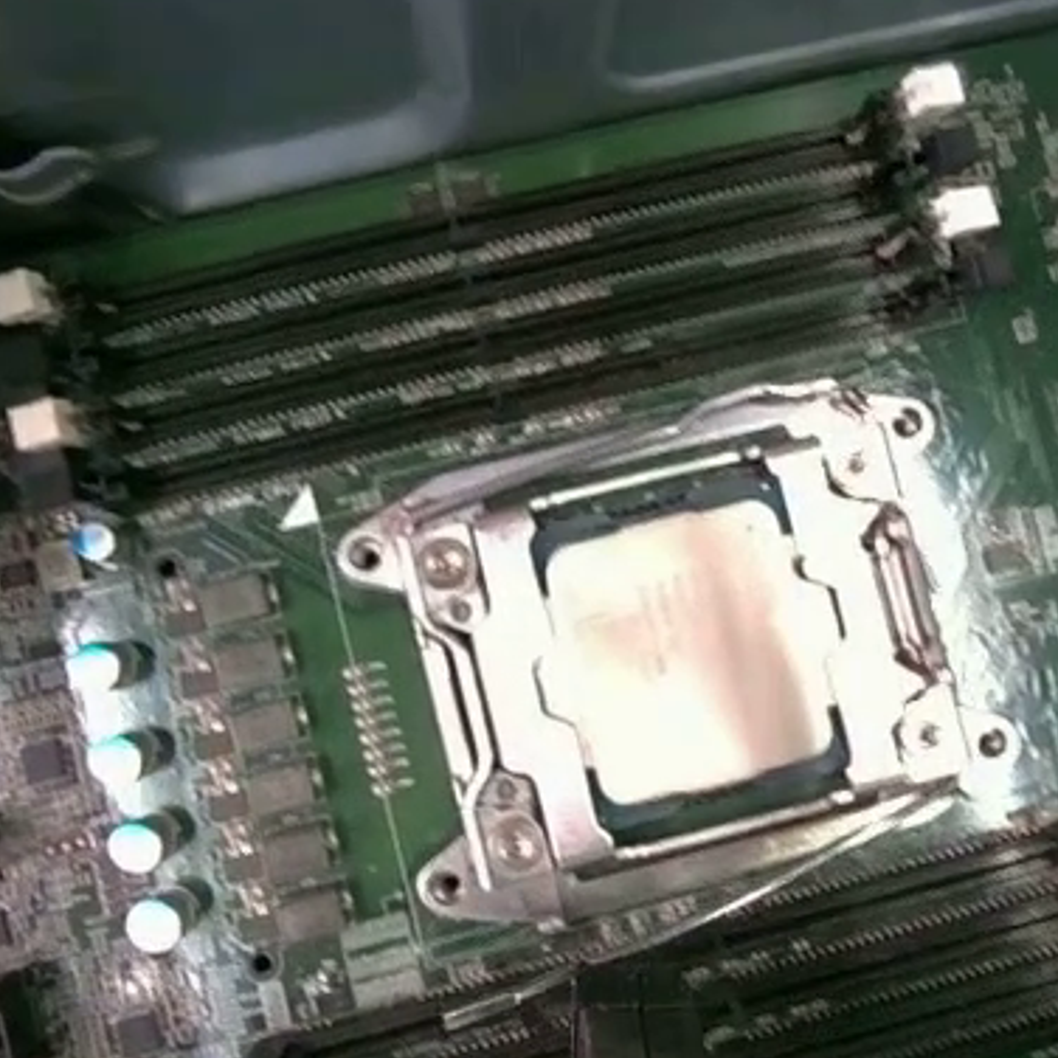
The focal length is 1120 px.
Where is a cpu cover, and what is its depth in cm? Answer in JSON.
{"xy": [505, 738], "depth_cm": 17.9}
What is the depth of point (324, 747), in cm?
18.3
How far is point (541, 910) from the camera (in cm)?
18.1
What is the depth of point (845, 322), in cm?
19.0
